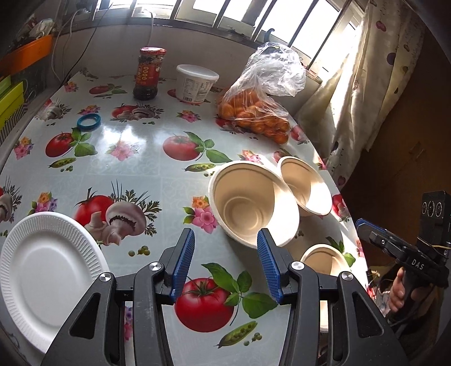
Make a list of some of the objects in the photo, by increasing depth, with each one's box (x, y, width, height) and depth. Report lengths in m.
1. beige paper bowl: [300, 244, 50, 88]; 0.222 m
2. blue tape roll: [77, 113, 24, 18]; 0.265 m
3. beige paper bowl: [208, 161, 91, 88]; 0.270 m
4. red-lidded glass jar: [133, 47, 33, 54]; 0.283 m
5. plastic bag of oranges: [218, 43, 87, 101]; 0.317 m
6. beige paper bowl: [278, 157, 54, 59]; 0.331 m
7. white plastic tub: [176, 64, 43, 40]; 0.367 m

